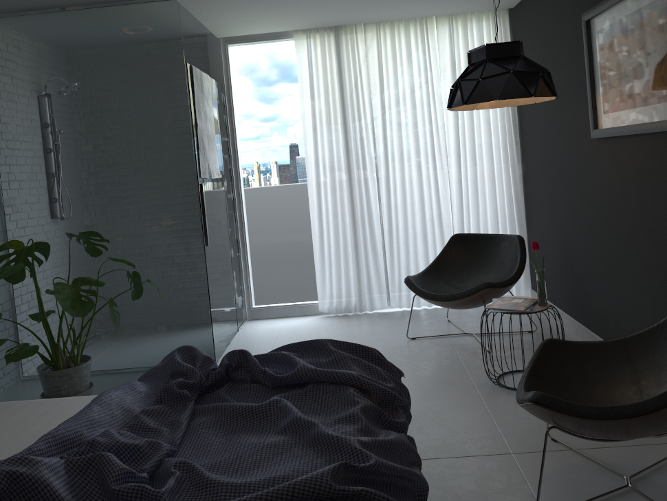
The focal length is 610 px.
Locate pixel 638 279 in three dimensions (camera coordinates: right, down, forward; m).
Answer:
(1.60, 0.15, 3.24)

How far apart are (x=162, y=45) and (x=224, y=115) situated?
1205 mm

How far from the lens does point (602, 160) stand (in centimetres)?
351

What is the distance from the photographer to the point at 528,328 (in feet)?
14.9

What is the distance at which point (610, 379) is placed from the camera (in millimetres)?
2595

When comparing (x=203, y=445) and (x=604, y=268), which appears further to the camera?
(x=604, y=268)

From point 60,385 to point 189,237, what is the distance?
47.7 inches

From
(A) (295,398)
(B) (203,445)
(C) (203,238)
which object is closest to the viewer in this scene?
(B) (203,445)

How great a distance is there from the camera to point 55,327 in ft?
14.2

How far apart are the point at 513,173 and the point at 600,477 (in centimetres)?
314

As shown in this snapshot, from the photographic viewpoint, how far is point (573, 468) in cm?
258

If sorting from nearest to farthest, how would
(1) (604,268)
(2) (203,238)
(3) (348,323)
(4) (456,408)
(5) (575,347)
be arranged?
(5) (575,347), (4) (456,408), (1) (604,268), (2) (203,238), (3) (348,323)

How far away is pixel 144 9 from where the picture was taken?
399 cm

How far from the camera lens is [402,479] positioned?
5.68ft

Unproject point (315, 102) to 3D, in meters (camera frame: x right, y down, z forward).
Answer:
(-0.16, -1.27, 5.15)

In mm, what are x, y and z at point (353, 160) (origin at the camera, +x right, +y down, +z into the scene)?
(171, -782, 5248)

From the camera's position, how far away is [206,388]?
2.30m

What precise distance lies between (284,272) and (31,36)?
9.04 feet

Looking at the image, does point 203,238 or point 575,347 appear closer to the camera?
point 575,347

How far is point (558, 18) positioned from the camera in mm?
3919

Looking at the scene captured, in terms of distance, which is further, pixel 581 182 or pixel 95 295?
pixel 581 182

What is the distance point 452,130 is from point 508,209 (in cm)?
84

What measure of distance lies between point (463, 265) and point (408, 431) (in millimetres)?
1944
